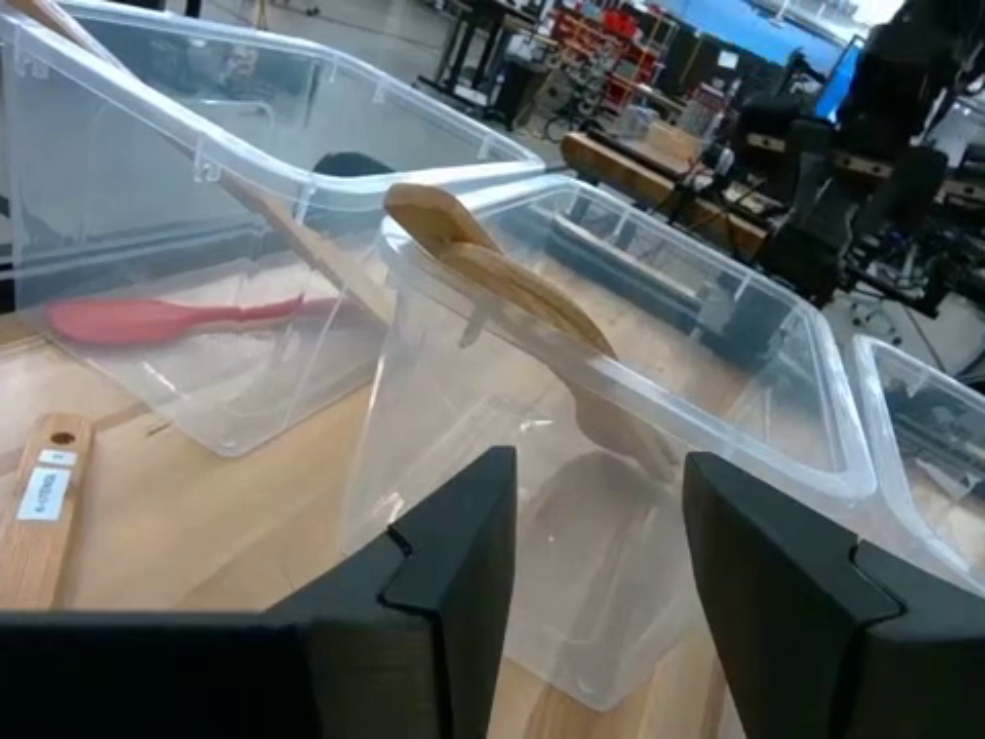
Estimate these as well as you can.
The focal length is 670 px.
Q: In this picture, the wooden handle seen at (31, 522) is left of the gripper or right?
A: left
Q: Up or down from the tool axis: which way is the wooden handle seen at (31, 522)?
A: down
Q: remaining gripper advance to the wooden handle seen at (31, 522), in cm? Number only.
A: 11.8
